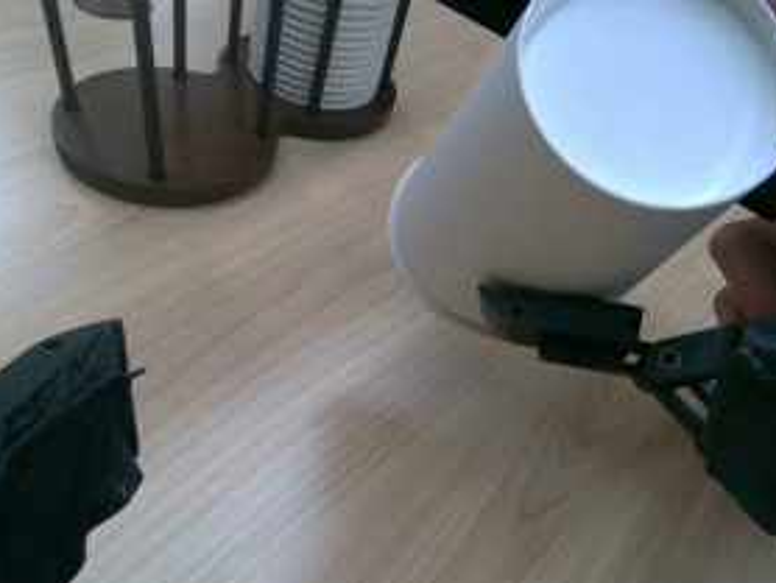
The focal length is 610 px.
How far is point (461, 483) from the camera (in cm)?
21.3
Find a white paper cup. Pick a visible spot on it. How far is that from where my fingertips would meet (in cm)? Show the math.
Where the fingertips would meet: at (412, 369), depth ≈ 11.2 cm
White paper cup: at (621, 126), depth ≈ 12.8 cm
Forward = object depth - fingertip depth = 12.8 - 11.2 = 1.6 cm
Right of the fingertips ≈ 4.6 cm
Down from the fingertips ≈ -5.1 cm
Total distance = √(forward² + right² + down²) = √(1.6² + 4.6² + (-5.1)²) = 7.1 cm
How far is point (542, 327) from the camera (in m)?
0.155
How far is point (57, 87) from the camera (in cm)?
31.9
